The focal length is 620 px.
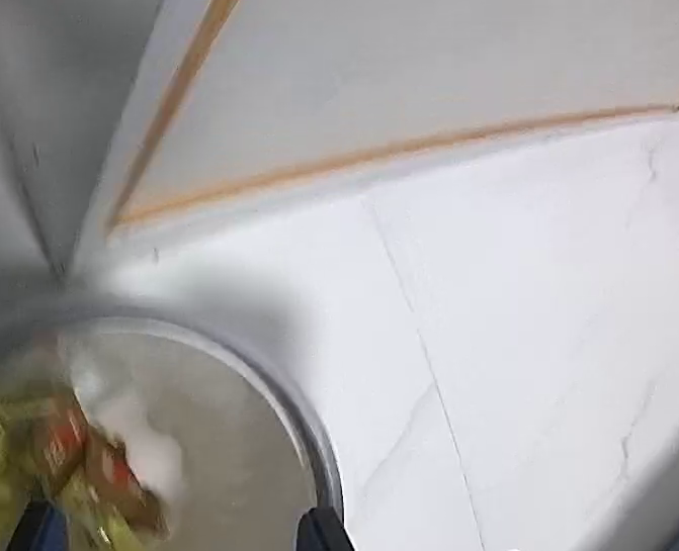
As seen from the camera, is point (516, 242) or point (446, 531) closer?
point (446, 531)

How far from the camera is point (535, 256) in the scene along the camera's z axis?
72.7 cm

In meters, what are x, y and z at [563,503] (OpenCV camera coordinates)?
(0.279, 0.254, 0.677)

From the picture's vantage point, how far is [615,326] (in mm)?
788

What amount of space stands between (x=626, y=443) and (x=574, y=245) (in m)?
0.271

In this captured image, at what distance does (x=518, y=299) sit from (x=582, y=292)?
0.122 meters

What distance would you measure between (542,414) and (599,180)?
1.126 feet

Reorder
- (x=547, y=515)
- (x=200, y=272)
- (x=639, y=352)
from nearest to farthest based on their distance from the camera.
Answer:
(x=200, y=272) → (x=547, y=515) → (x=639, y=352)

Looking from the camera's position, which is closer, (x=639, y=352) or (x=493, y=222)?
(x=493, y=222)

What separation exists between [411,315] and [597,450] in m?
0.335

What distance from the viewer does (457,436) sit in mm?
626

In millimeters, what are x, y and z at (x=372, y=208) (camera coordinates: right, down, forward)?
(35, -67, 631)

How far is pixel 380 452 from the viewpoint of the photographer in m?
0.583

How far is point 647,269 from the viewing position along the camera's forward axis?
84.8cm

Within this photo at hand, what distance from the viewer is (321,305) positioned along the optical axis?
581 millimetres

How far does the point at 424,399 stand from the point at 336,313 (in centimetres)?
12.7

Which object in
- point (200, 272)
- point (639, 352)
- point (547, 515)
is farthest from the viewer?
point (639, 352)

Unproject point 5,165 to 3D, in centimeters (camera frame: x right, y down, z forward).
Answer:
(-26.8, -10.0, 45.7)

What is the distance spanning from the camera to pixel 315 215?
596mm

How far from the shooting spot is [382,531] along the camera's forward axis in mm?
571

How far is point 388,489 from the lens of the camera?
58.1 cm

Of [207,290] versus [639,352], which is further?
[639,352]

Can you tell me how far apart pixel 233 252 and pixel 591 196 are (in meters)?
0.520
